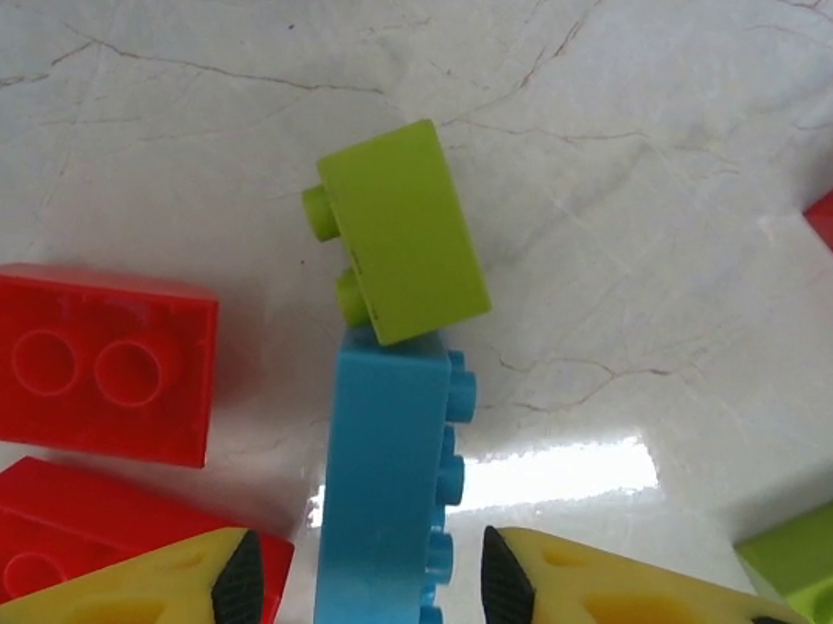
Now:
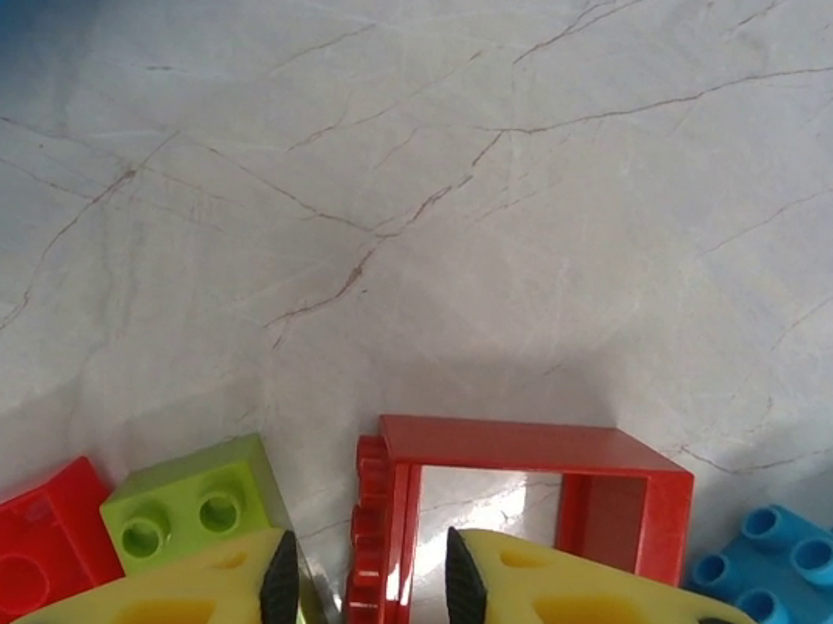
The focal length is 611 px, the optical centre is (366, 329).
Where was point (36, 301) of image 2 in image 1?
out of view
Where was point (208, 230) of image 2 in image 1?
out of view
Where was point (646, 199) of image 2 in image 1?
out of view
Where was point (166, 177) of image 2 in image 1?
out of view
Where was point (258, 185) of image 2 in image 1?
out of view
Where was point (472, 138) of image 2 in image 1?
out of view
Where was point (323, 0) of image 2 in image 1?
out of view
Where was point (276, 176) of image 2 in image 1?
out of view
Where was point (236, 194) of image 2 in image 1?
out of view
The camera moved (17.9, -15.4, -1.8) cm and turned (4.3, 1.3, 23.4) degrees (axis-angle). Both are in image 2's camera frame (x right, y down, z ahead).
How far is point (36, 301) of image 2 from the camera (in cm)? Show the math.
Same point in image 1: out of view, so can't triangulate
Depth by eye ≈ 13.4 cm
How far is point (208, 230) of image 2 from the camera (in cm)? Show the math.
Same point in image 1: out of view, so can't triangulate
Depth by eye ≈ 13.4 cm
